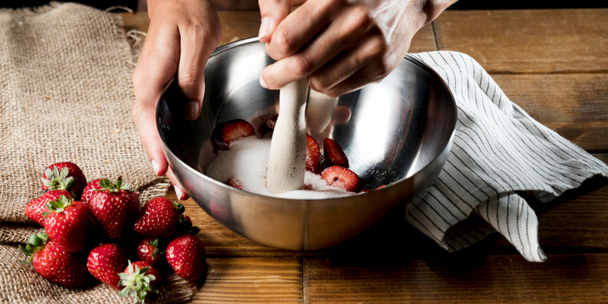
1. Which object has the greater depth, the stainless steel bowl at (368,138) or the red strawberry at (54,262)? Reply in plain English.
Between the stainless steel bowl at (368,138) and the red strawberry at (54,262), the more distant from the lens is the stainless steel bowl.
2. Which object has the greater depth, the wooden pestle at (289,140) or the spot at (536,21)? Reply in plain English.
Between the wooden pestle at (289,140) and the spot at (536,21), the more distant from the lens is the spot at (536,21).
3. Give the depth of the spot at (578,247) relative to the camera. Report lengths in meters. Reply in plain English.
From the viewpoint of this photo, the spot at (578,247) is 0.599 meters away.
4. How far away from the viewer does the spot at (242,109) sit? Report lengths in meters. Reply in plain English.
The estimated depth of the spot at (242,109) from the camera is 0.685 meters.
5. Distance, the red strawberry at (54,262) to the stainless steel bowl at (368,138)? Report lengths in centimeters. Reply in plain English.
As the crow flies, the red strawberry at (54,262) to the stainless steel bowl at (368,138) is 27.8 centimeters.
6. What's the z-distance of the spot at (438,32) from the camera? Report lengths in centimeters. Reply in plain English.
From the viewpoint of this photo, the spot at (438,32) is 85.2 centimeters away.
